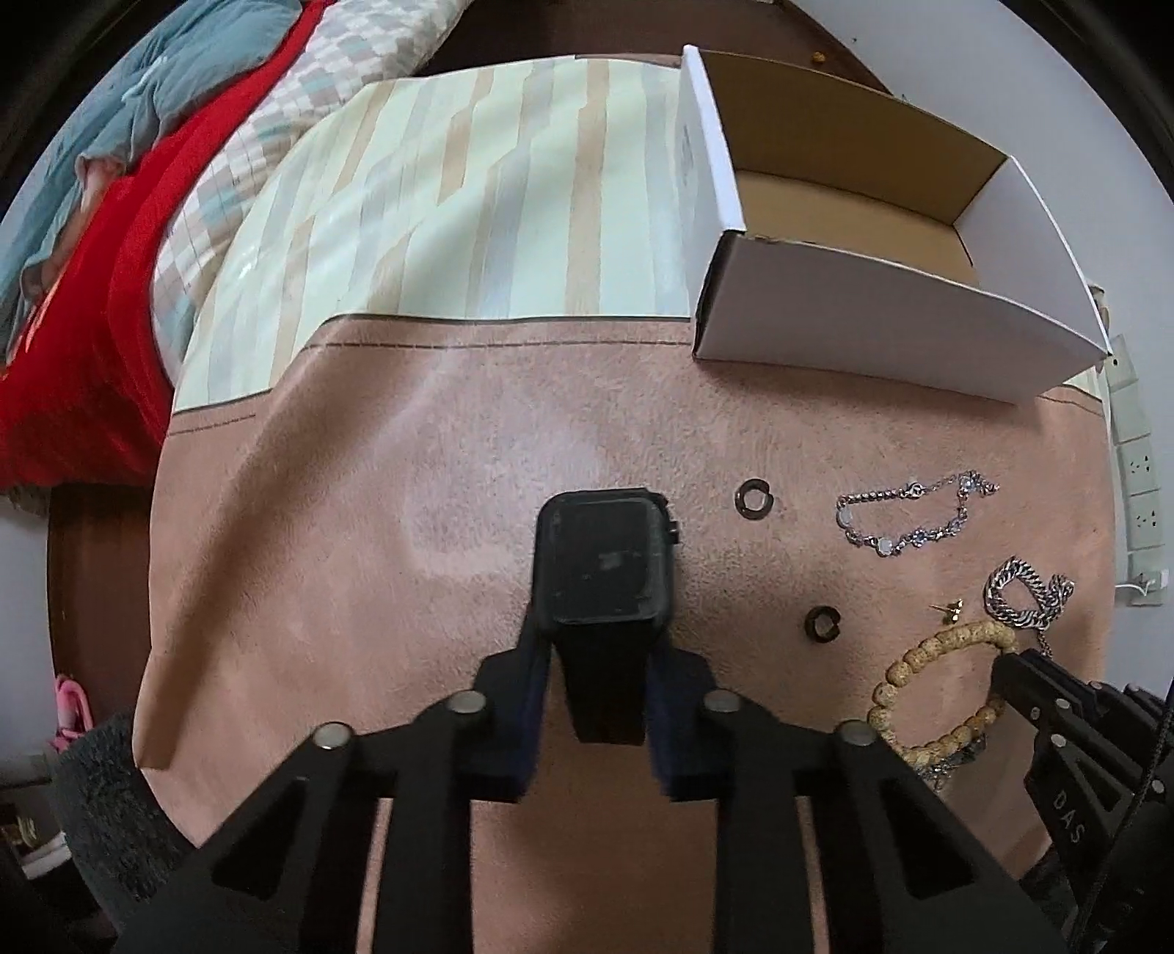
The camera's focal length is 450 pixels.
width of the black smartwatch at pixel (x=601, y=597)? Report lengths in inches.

About 1.2in.

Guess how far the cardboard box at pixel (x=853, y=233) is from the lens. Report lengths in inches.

About 6.4in.

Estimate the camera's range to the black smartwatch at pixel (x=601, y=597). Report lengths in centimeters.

About 10.0cm.

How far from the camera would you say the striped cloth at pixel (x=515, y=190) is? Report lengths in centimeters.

About 15.9cm.

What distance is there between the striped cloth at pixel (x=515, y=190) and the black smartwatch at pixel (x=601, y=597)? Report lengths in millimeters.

About 169mm.

